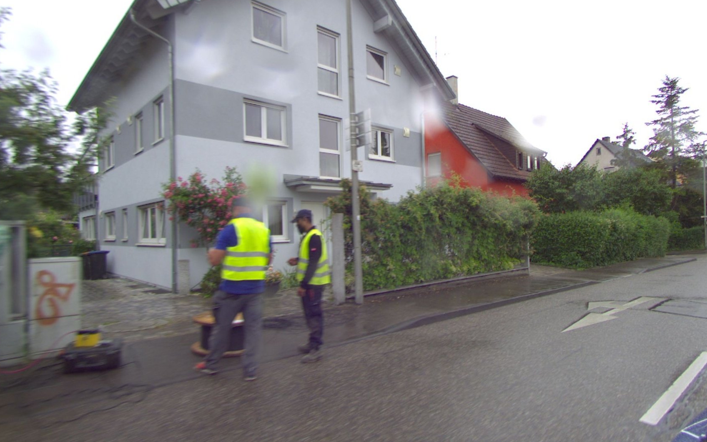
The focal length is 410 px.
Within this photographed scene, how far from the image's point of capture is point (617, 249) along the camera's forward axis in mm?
16647

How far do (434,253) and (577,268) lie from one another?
863 cm

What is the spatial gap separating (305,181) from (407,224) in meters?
4.19

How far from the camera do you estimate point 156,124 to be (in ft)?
40.5

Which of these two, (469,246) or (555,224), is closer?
(469,246)

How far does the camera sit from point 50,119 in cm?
552

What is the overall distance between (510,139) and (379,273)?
57.9 feet

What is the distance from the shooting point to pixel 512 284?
10.3 metres

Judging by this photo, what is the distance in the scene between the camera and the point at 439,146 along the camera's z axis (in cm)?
2287

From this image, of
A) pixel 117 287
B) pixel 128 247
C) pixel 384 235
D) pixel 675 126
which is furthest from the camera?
pixel 675 126

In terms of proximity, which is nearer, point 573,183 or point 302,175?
point 302,175

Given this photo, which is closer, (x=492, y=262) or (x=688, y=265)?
(x=492, y=262)

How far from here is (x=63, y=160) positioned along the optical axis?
5139 millimetres

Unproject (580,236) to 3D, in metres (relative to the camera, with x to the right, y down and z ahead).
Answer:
(8.79, 0.59, 15.82)

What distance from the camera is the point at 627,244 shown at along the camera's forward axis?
687 inches

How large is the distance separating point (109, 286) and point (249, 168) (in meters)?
5.51

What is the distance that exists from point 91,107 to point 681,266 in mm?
20108

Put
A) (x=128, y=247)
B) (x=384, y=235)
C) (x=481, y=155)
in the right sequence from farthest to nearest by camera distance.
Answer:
(x=481, y=155)
(x=128, y=247)
(x=384, y=235)

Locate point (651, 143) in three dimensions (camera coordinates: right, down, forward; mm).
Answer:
(26633, -6620, 36434)

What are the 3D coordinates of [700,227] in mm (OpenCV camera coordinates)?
(26805, 485, 31332)

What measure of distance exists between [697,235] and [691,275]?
23831mm

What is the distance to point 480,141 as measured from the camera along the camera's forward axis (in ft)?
75.1

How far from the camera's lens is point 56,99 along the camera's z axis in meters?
6.09
